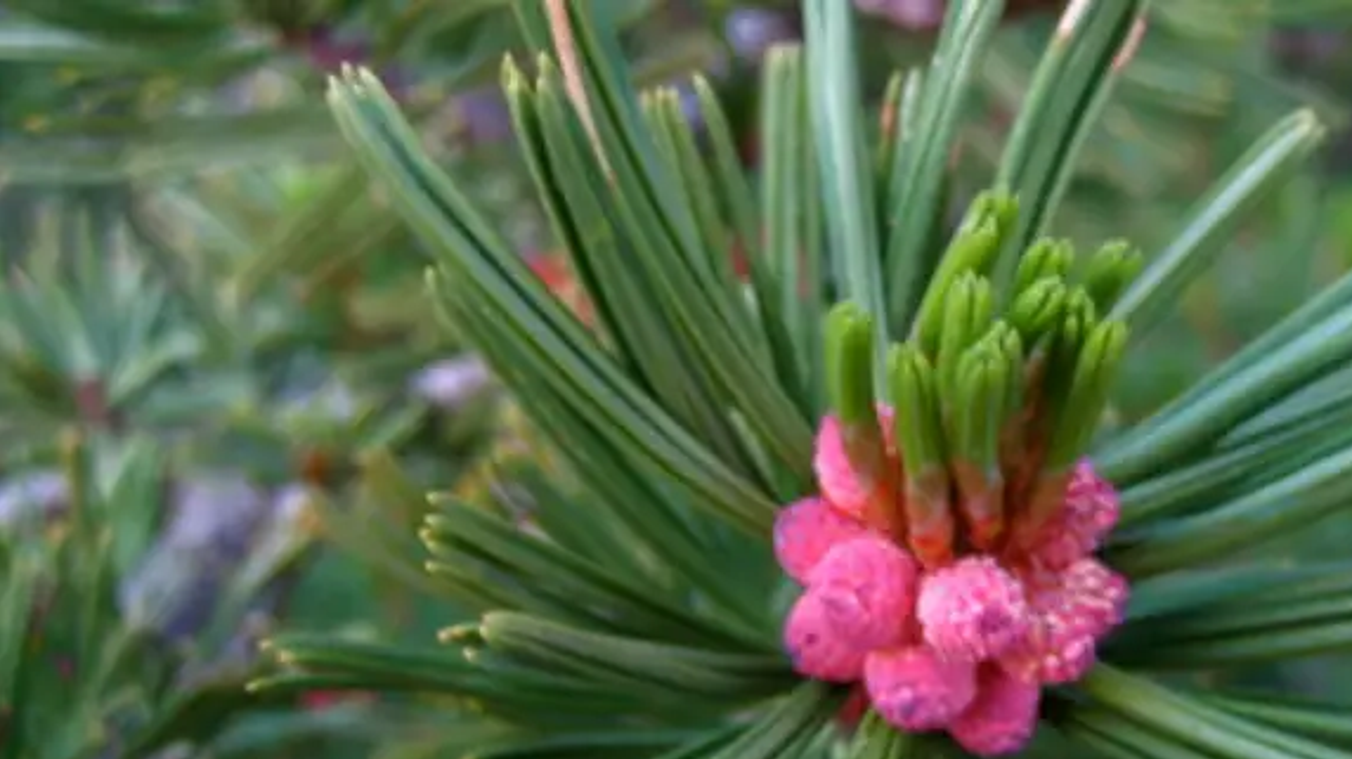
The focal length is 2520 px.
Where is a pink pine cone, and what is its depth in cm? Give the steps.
Pixel: (1067, 623)
Endpoints: (1029, 682), (1105, 566)
Size in the image = √((1105 − 1029)² + (682 − 566)²) = 139 px
Real size ≈ 1.2 cm
Depth = focal length × real size / size in the image = 2520 × 1.2 / 139 = 21.8 cm
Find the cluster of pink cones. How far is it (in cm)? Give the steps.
Pixel: (949, 608)
Endpoints: (783, 566), (1114, 627)
Size in the image = √((1114 − 783)² + (627 − 566)²) = 337 px
Real size ≈ 3.0 cm
Depth = focal length × real size / size in the image = 2520 × 3.0 / 337 = 22.4 cm
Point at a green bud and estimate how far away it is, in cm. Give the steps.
Pixel: (1086, 396)
Endpoints: (1053, 471), (1116, 322)
Size in the image = √((1116 − 1053)² + (471 − 322)²) = 162 px
Real size ≈ 1.4 cm
Depth = focal length × real size / size in the image = 2520 × 1.4 / 162 = 21.8 cm
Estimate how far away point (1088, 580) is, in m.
0.226
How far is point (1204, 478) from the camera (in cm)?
23.1
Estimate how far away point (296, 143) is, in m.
0.310
